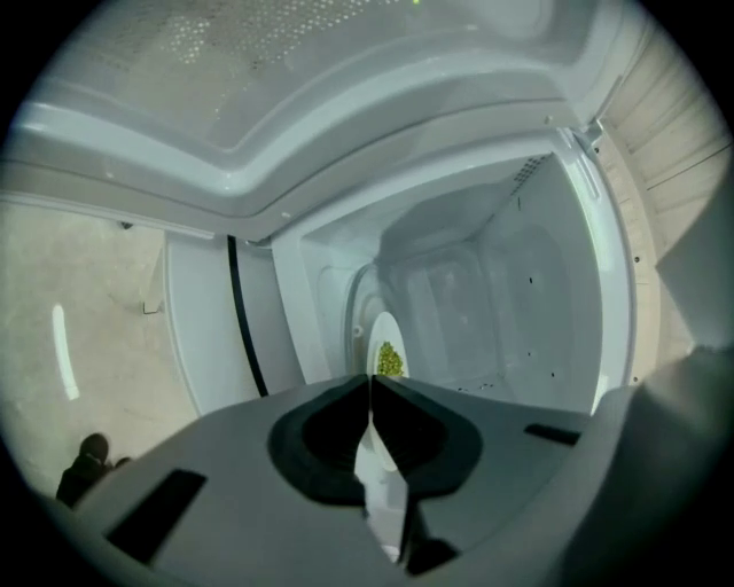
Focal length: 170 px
Question: Which is nearest the camera out of pixel (x=497, y=305) and pixel (x=498, y=250)?
Answer: pixel (x=498, y=250)

Question: Quick sanity check: pixel (x=418, y=330) more than 80 centimetres out from the camera? Answer yes or no.
Answer: no

Question: Along the viewing direction, how far away is pixel (x=421, y=315)?
Answer: 32.7 centimetres

Question: Has pixel (x=486, y=319) got more than 40 centimetres of space between it and the camera? Answer yes or no.
Answer: no

Question: How far does pixel (x=482, y=359) lie from the point of view of this shot?
Answer: 30.0 centimetres

Question: is pixel (x=453, y=260) further away than 60 centimetres from cam
Answer yes or no.
Answer: no

Question: Please estimate how far pixel (x=498, y=250) lies from pixel (x=486, y=319).
Answer: 14.0 centimetres

Question: How far from pixel (x=453, y=260) is pixel (x=482, y=359)?
Answer: 20.7 centimetres

